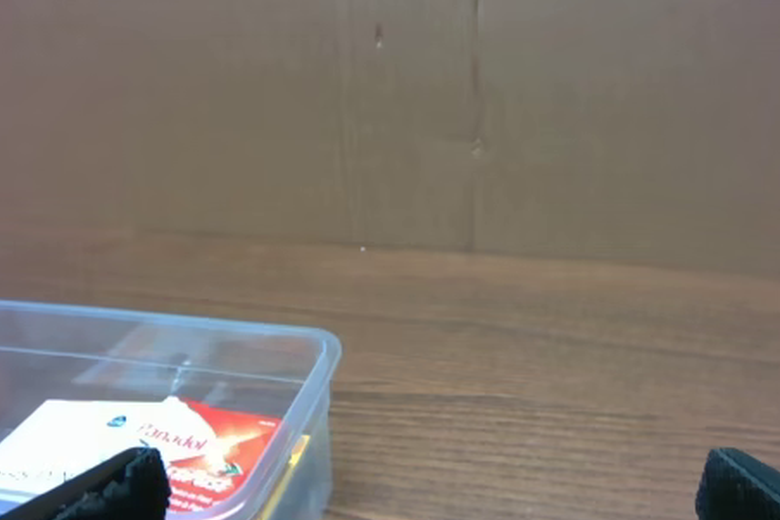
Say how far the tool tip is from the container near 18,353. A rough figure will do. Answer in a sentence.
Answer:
The container near 18,353 lies roughly 36 centimeters from the fingertips.
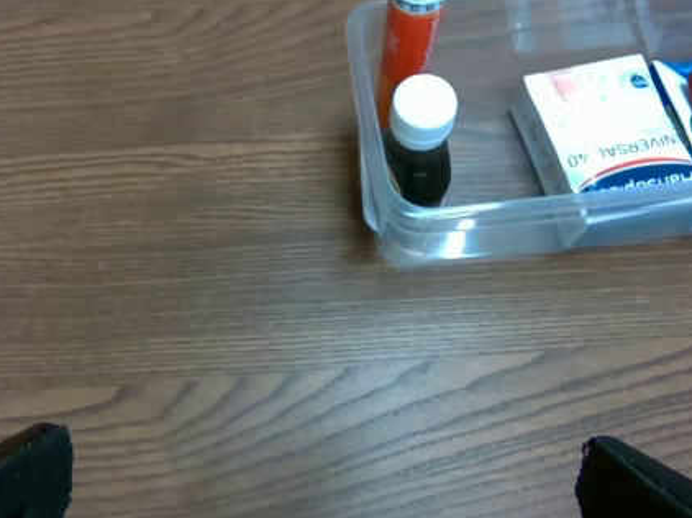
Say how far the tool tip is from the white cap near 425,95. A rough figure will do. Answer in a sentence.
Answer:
The white cap near 425,95 lies roughly 19 centimeters from the fingertips.
